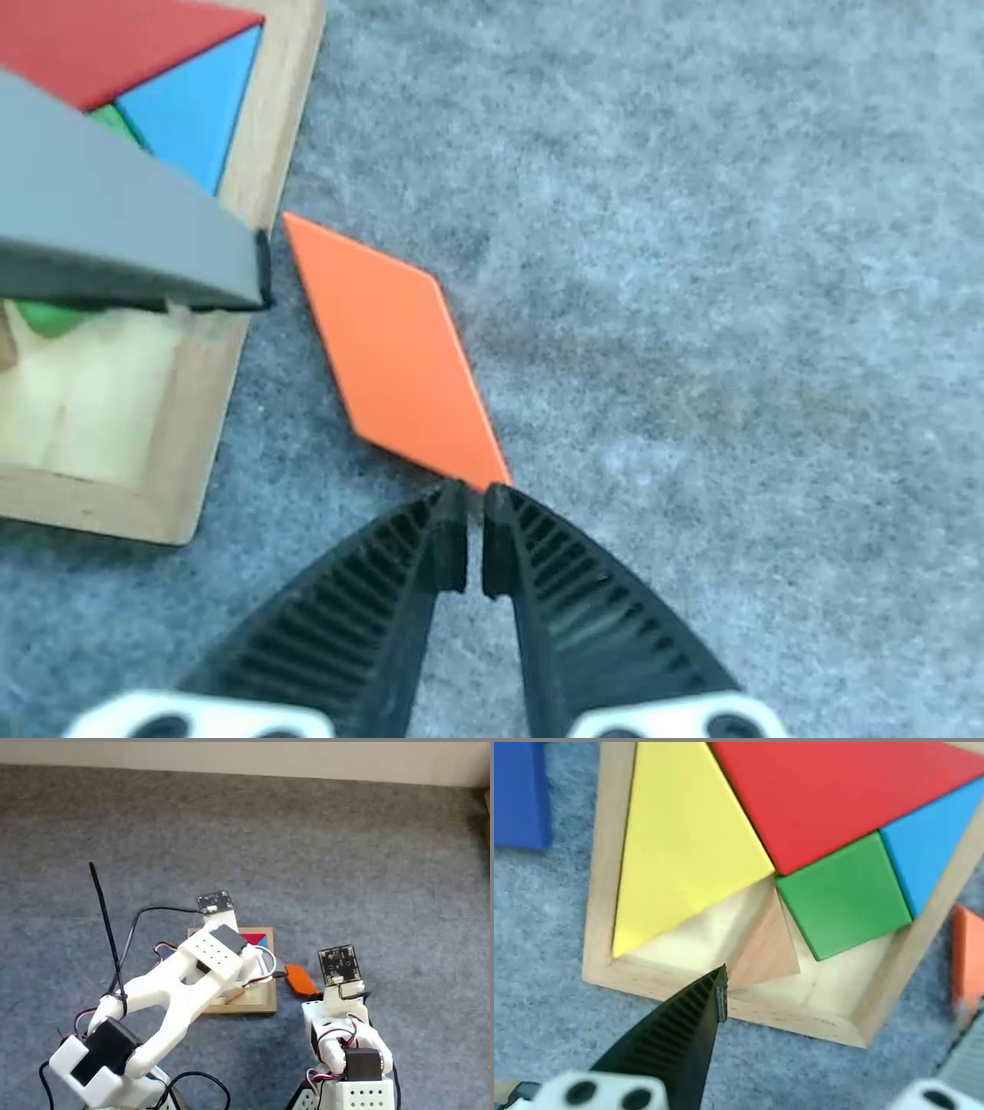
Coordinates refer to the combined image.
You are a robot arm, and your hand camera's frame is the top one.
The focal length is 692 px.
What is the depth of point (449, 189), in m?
0.154
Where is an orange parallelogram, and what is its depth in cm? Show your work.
Position in the image: (393, 354)
Endpoints: (333, 371), (453, 327)
Size in the image = √((453 - 333)² + (371 - 327)²) = 128 px
True size ≈ 2.5 cm
Distance from the camera = focal length × true size / size in the image = 692 × 2.5 / 128 = 13.5 cm
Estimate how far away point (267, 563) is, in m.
0.135
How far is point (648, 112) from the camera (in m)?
0.163
